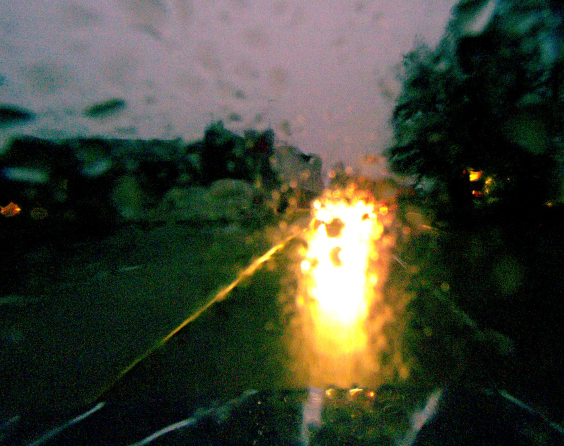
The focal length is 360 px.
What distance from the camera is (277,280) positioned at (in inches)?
323

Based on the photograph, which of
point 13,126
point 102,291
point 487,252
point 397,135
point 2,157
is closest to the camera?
point 102,291

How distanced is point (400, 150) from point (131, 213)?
23.0m

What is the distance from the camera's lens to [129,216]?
31478 millimetres

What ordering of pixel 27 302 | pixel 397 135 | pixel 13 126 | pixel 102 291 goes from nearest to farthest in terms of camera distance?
pixel 27 302 → pixel 102 291 → pixel 397 135 → pixel 13 126

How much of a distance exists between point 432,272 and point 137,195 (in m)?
35.7

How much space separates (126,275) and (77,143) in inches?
1463

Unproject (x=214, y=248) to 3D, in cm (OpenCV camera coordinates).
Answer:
(-234, 88, 1348)

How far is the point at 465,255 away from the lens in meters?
11.0

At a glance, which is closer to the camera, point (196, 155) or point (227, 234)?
point (227, 234)

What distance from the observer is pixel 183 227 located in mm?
26460

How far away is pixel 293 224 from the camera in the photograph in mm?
26613

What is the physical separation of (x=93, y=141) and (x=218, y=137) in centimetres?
1539

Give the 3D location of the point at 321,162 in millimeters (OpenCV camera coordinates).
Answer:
(8034, -12130, 70922)

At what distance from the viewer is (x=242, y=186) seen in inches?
1356

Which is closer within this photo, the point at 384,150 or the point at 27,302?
the point at 27,302

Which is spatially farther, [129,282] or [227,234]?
[227,234]

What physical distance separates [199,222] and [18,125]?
70.6ft

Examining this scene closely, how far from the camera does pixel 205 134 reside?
3409 cm

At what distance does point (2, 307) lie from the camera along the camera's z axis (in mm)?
6284

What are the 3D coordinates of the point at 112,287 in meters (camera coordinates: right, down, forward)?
(-3.30, 1.25, 7.62)

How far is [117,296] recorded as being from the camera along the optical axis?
268 inches

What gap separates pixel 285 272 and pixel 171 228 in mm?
18034
